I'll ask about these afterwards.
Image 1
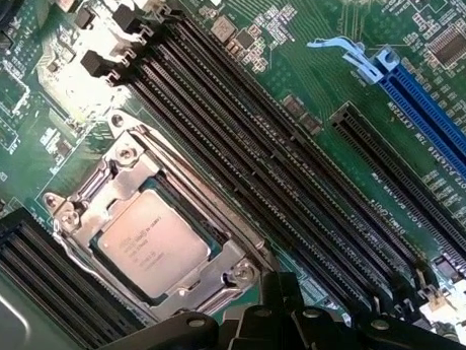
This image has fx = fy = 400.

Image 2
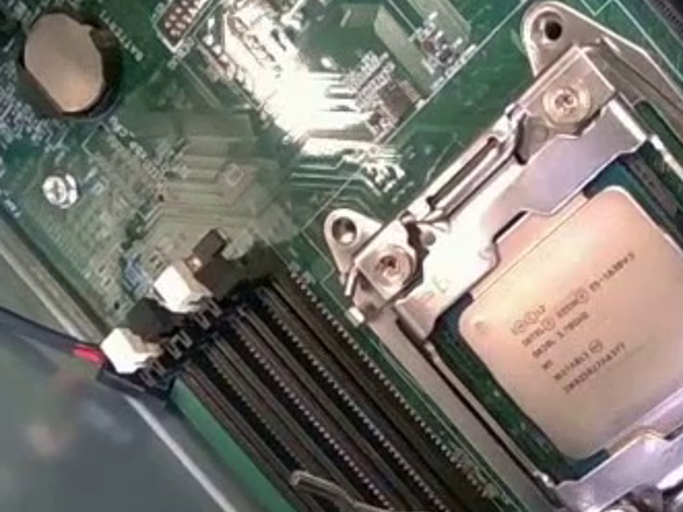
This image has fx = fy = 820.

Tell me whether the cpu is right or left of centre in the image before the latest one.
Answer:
left
